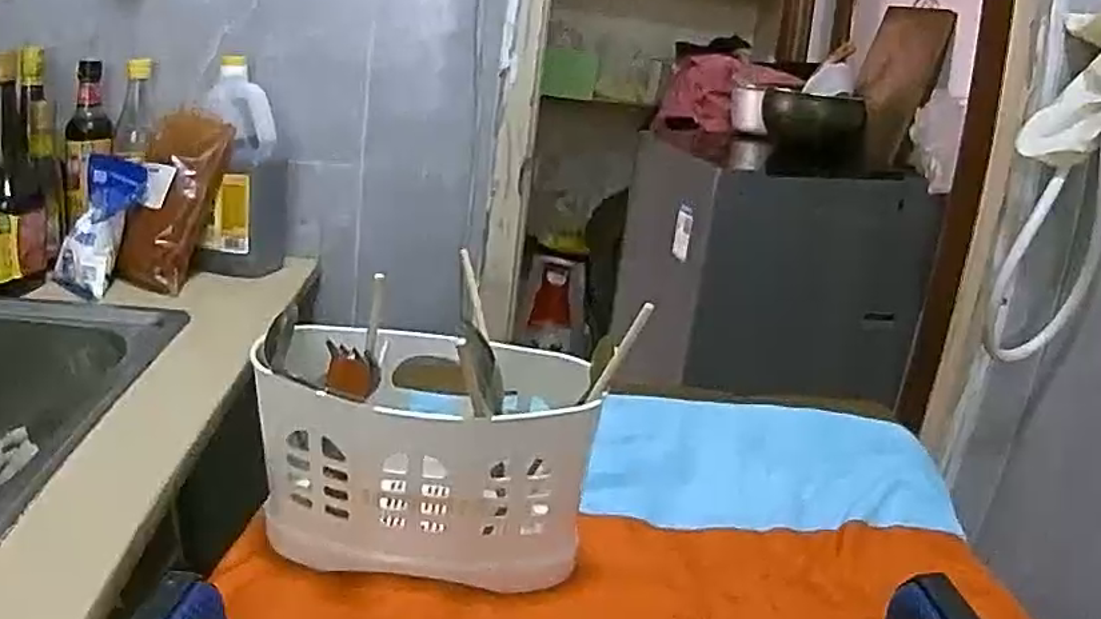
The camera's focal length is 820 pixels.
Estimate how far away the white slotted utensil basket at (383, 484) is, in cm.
45.1
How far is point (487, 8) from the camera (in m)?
0.92
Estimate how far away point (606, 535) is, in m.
0.53
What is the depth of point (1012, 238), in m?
1.07
